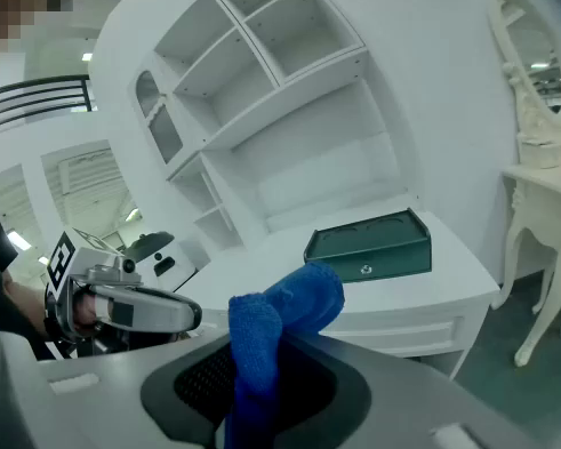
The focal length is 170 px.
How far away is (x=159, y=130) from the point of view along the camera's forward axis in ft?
2.284

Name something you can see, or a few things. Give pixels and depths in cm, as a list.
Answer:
- blue cloth (272,312): 8.1 cm

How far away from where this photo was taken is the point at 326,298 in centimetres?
10.2

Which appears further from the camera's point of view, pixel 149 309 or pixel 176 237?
pixel 176 237

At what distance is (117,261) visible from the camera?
150 mm

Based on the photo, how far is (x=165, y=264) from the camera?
100.7 centimetres

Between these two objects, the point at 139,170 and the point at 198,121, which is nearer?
the point at 198,121

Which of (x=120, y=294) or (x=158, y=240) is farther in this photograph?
(x=158, y=240)

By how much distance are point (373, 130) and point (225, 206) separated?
69.8 centimetres

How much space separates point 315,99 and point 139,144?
1.408 metres

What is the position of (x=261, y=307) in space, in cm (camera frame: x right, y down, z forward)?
(-0.9, 4.1, 7.9)

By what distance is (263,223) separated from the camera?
94.0 centimetres

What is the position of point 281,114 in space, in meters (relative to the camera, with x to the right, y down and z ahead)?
(0.011, -0.482, 0.706)

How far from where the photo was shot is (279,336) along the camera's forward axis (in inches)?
3.16

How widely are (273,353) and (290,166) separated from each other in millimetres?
839

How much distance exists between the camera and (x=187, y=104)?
2.168ft

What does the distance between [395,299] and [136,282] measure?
0.387 metres

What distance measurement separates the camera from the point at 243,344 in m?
0.069
